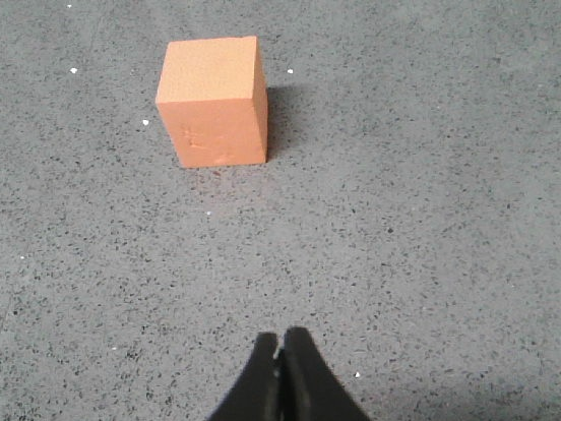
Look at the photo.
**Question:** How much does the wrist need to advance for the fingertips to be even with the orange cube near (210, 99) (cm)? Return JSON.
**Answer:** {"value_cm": 21.3}

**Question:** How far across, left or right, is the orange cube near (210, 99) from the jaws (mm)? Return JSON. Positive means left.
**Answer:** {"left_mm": 47}

